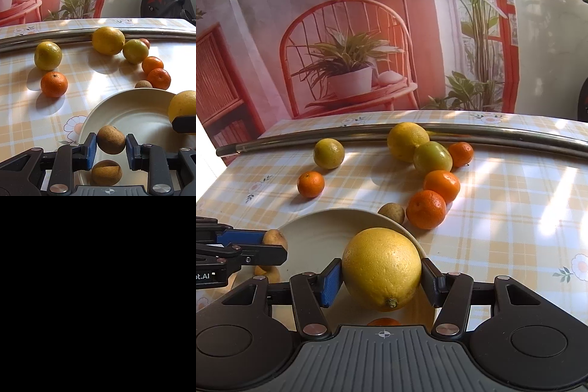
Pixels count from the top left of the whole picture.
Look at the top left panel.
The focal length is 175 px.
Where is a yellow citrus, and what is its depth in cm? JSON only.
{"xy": [108, 40], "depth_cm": 29.8}
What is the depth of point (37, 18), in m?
0.665
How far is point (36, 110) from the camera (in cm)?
21.7
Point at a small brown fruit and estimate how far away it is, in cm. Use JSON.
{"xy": [110, 139], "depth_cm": 14.1}
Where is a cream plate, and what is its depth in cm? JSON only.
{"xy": [136, 106], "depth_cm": 23.6}
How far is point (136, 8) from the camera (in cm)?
149.0
